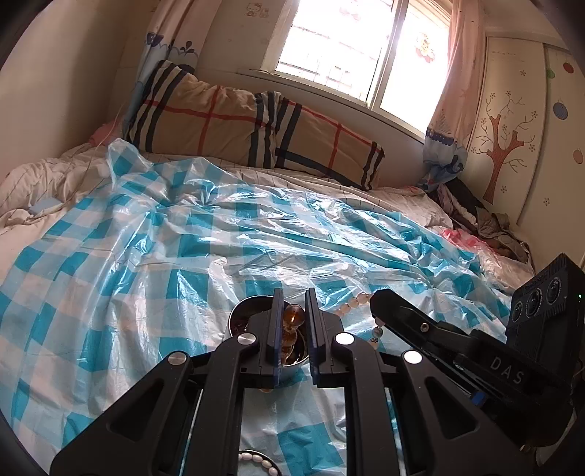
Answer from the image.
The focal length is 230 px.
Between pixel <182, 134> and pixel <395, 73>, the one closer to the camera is pixel <182, 134>.
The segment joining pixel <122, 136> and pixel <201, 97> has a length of 35.8 cm.
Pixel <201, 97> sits 71.3 cm from the camera.
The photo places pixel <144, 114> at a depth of 64.5 cm.
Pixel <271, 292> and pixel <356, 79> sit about 140.4 cm from each other.
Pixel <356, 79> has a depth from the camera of 111.4 cm.
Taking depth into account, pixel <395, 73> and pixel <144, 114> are 141.3 cm apart.
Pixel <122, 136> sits 64.4 cm from the camera.
